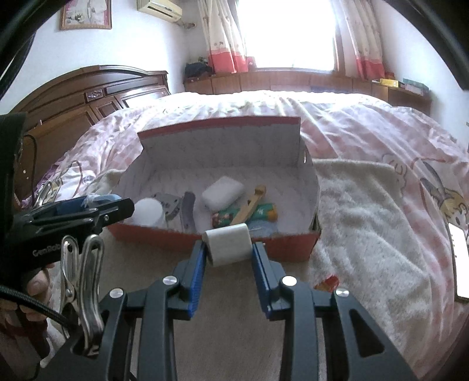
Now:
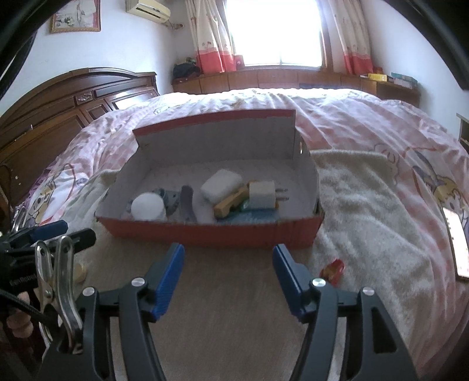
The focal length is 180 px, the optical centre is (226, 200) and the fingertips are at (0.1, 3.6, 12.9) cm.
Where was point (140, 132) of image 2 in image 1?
[144, 135]
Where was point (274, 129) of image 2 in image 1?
[279, 136]
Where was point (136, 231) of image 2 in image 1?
[136, 236]
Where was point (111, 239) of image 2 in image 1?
[113, 242]
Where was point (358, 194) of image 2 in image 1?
[361, 207]
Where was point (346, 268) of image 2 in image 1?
[341, 286]
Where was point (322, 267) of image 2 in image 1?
[316, 282]
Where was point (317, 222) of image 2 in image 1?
[313, 237]
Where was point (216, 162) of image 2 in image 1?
[219, 168]
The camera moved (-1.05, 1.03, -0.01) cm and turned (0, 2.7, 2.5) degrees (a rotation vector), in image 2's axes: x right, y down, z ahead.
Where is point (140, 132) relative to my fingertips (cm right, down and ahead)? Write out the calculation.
Match in image 1: (144, 135)
Lens distortion: too large to triangulate
Estimated depth ≈ 27.4 cm
Right of the camera ≈ -15.2 cm
Down from the camera ≈ -11.9 cm
Offset = (right, down, depth) - fingertips = (-15.2, -11.9, 27.4) - (0.1, 3.6, 12.9) = (-15.3, -15.5, 14.5) cm
Would the fingertips close on that exact spot? no
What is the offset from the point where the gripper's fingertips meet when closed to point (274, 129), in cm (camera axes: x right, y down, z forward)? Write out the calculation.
Match in image 1: (279, 136)
Lens distortion: small
Corrected for the turn = (279, 136) rotated by (0, -2.7, -2.5) degrees = (267, 135)
Shift in x = 267 - 274 = -7 px, too small to triangulate
Estimated depth ≈ 24.3 cm
Right of the camera ≈ 7.0 cm
Down from the camera ≈ -10.4 cm
Offset = (right, down, depth) - fingertips = (7.0, -10.4, 24.3) - (0.1, 3.6, 12.9) = (6.9, -14.0, 11.4) cm
Would the fingertips close on that exact spot? no
